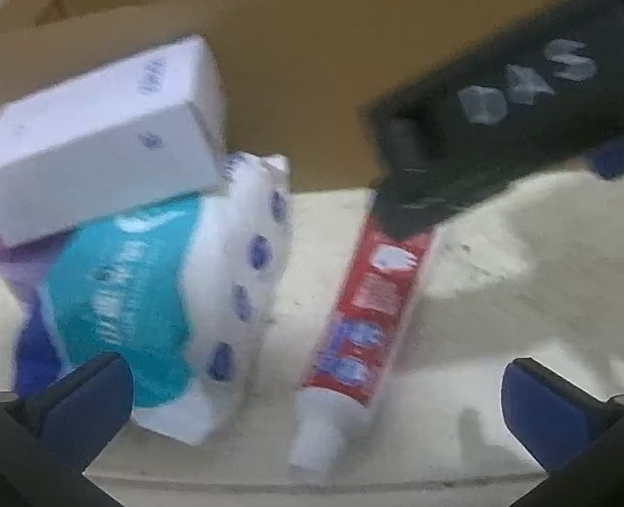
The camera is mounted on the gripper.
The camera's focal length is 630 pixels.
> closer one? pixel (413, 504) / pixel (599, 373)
pixel (413, 504)
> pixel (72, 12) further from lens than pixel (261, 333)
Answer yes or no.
yes
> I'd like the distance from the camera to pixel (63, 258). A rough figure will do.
22 centimetres
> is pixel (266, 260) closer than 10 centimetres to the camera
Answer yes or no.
no
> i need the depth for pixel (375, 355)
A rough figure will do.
23 centimetres
